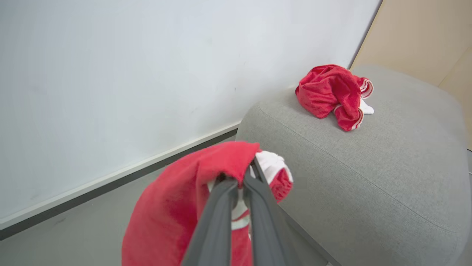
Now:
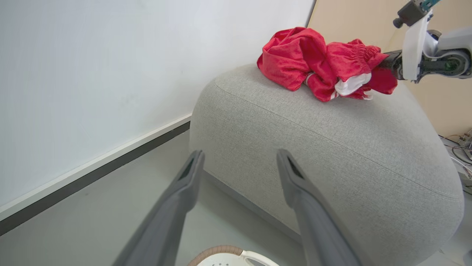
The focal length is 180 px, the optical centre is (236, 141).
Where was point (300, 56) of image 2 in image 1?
[329, 91]
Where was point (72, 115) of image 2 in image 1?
[158, 119]
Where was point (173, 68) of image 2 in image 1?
[228, 86]
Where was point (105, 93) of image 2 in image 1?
[179, 105]
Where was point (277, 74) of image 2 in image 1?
[308, 104]
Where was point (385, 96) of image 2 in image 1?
[414, 130]
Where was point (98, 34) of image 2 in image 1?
[181, 66]
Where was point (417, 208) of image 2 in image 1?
[411, 232]
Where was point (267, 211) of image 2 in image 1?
[287, 212]
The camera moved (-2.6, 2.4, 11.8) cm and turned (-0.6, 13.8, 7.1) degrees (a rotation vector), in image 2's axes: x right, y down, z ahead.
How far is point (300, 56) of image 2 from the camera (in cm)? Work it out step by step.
In image 1: (329, 91)
Lens distortion: small
Corrected for the turn = (329, 91) rotated by (0.6, -13.8, -7.1) degrees = (273, 86)
Parallax in y = 86 - 56 = 30 px
Pixels from centre = 86 - 141 = -55 px
Depth = (focal length * move down - pixels from centre * move ahead) / parallax = (180 * 2.4 - (-55) * 11.8) / 30 = (432 - (-649)) / 30 = 1081 / 30 = 36.0 cm
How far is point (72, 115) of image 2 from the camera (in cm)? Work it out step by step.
In image 1: (158, 119)
Lens distortion: too large to triangulate
Depth by eye ~ 38.7 cm
